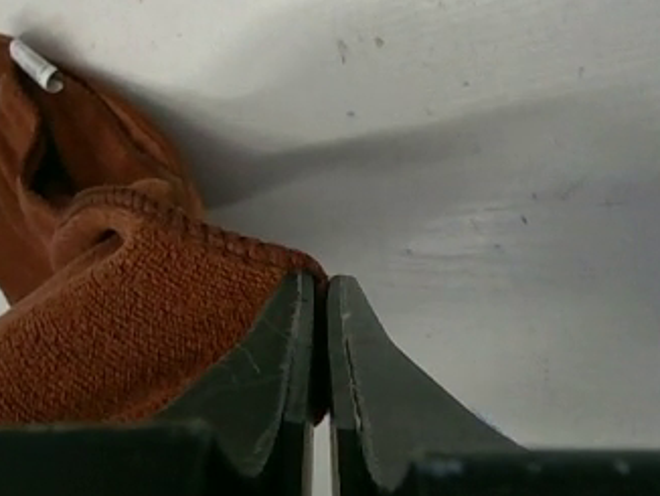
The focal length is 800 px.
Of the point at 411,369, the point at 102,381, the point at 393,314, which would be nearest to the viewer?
the point at 411,369

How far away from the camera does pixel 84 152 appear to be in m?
0.323

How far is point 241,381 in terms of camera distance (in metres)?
0.094

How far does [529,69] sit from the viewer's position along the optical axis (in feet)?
0.692

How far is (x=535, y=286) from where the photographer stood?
0.236m

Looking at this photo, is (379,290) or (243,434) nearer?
(243,434)

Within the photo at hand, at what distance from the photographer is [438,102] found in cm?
23.3

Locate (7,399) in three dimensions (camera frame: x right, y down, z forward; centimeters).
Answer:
(-5.7, 2.7, 14.3)

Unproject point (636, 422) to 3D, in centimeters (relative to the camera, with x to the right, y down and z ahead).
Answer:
(8.8, 5.0, 23.0)

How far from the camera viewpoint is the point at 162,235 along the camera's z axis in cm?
16.2

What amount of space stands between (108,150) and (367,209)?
0.379 ft

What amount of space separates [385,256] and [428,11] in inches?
3.32

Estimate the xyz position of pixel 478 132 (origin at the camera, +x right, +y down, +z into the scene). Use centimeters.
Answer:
(4.3, -3.3, 22.9)

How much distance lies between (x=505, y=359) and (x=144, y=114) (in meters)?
0.172

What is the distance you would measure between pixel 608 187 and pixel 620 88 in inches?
1.06

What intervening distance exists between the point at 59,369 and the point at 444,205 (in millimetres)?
135

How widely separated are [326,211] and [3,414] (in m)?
0.157

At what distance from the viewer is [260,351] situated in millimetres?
104

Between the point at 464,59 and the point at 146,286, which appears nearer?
the point at 146,286

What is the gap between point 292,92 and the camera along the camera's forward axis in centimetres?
27.1

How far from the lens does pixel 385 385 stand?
0.093 metres

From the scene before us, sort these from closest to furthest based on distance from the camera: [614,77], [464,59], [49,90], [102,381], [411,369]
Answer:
[411,369], [102,381], [614,77], [464,59], [49,90]

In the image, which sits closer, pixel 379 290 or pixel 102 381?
pixel 102 381
